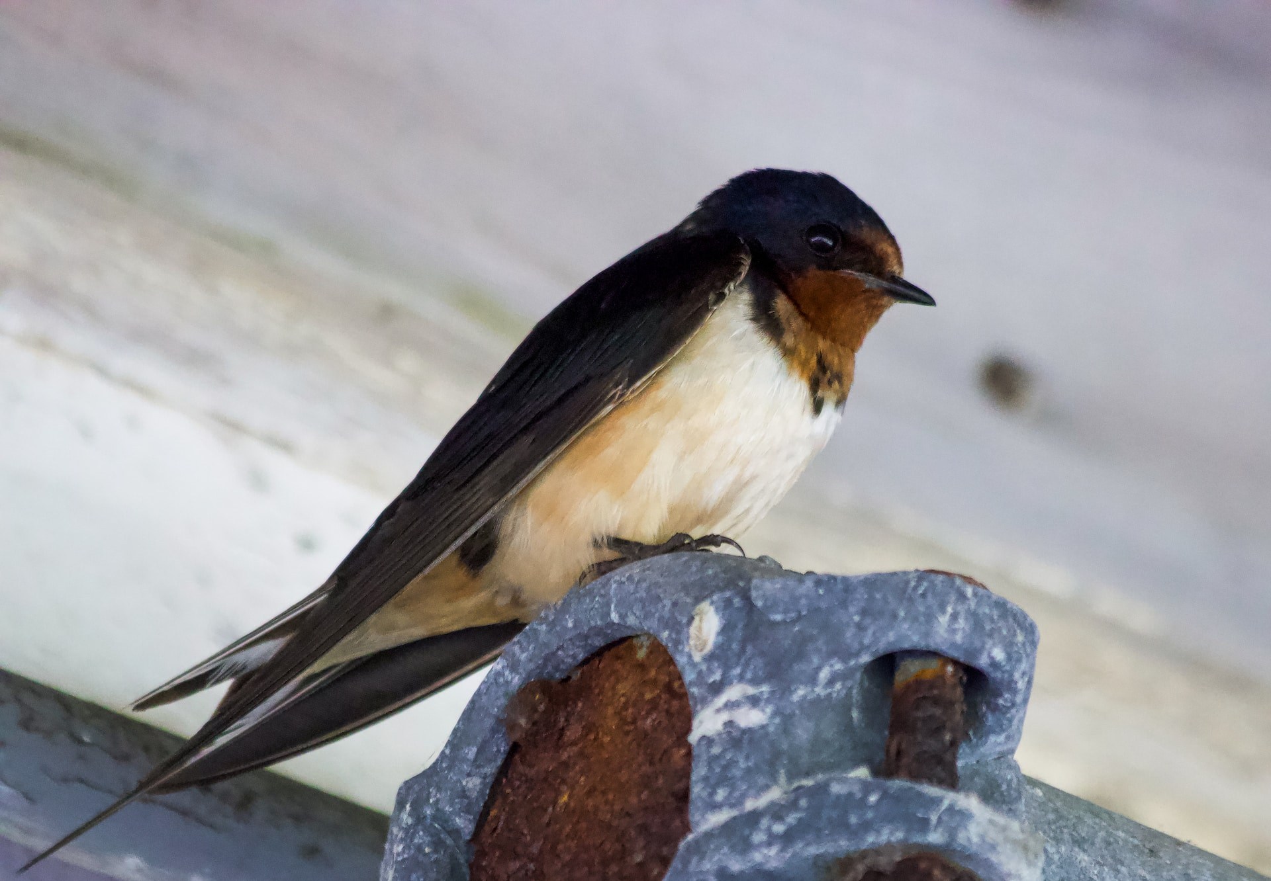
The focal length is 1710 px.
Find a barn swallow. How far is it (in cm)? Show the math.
Pixel: (576, 467)
Endpoints: (36, 861), (881, 219)
Size in pixels = √((881 - 36)² + (861 - 219)²) = 1061 px
Real size ≈ 16.0 cm
Distance from the camera = focal length × real size / size in pixels = 1710 × 16.0 / 1061 = 25.8 cm
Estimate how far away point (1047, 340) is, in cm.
28.5
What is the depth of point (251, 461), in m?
0.310
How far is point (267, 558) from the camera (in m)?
0.320
